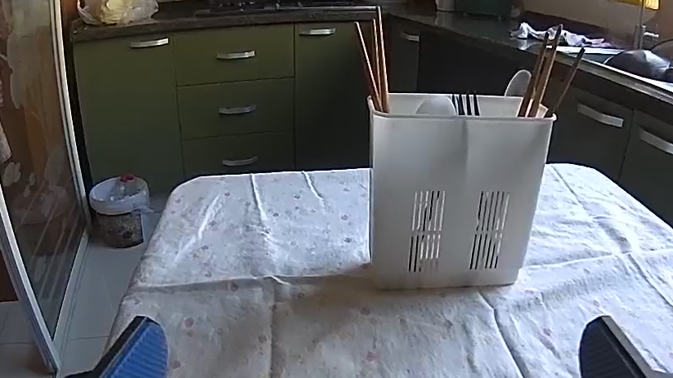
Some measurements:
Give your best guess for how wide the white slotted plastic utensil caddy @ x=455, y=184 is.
13.5 centimeters
